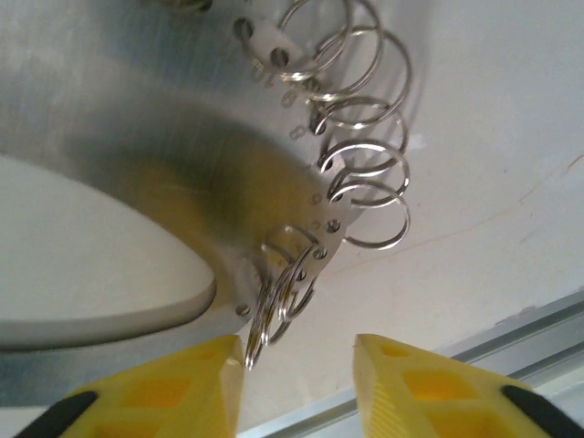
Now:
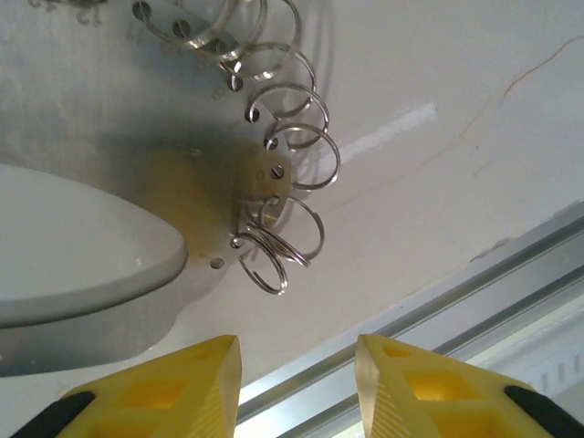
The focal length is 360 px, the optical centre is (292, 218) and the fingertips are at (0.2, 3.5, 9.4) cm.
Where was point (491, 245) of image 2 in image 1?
[518, 311]
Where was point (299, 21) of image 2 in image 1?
[409, 81]
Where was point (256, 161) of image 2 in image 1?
[315, 210]
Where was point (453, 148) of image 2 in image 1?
[510, 212]
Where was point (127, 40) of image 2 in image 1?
[217, 56]
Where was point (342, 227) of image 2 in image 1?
[387, 277]
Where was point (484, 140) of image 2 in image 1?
[540, 208]
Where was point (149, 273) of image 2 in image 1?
[168, 309]
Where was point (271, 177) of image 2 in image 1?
[325, 229]
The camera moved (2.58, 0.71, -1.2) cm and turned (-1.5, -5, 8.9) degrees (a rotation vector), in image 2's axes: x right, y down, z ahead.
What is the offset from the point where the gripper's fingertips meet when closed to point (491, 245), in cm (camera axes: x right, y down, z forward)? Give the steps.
Match in image 1: (518, 311)
Lens distortion: small
Without the rotation = (518, 311) rotated by (1.5, 5, -8.9) degrees = (575, 266)
Parallax in x = 575 - 491 = 84 px
Pixels from centre = 575 - 292 = 283 px
Depth = (focal length × move right - pixels from centre × move ahead) / parallax = (360 × 2.58 - 283 × (-1.2)) / 84 = (928.8 - (-339.6)) / 84 = 1268.4 / 84 = 15.1 cm
Right of the camera = (x - centre x) × depth / focal length = (491 - 292) × 15.1 / 360 = 8.3 cm
Down from the camera = (y - centre y) × depth / focal length = (245 - 218) × 15.1 / 360 = 1.1 cm
From the fingertips = (right, down, depth) - fingertips = (8.3, 1.1, 15.1) - (0.2, 3.5, 9.4) = (8.1, -2.4, 5.7) cm
Between the fingers? no
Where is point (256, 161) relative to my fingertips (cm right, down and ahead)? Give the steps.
Match in image 1: (315, 210)
Lens distortion: small
Without the rotation = (315, 210) rotated by (1.5, 5, -8.9) degrees = (344, 195)
Parallax in x = 344 - 256 = 88 px
Pixels from centre = 344 - 292 = 52 px
Depth = (focal length × move right - pixels from centre × move ahead) / parallax = (360 × 2.58 - 52 × (-1.2)) / 88 = (928.8 - (-62.4)) / 88 = 991.2 / 88 = 11.3 cm
Right of the camera = (x - centre x) × depth / focal length = (256 - 292) × 11.3 / 360 = -1.1 cm
Down from the camera = (y - centre y) × depth / focal length = (161 - 218) × 11.3 / 360 = -1.8 cm
From the fingertips = (right, down, depth) - fingertips = (-1.1, -1.8, 11.3) - (0.2, 3.5, 9.4) = (-1.3, -5.3, 1.9) cm
Between the fingers? no
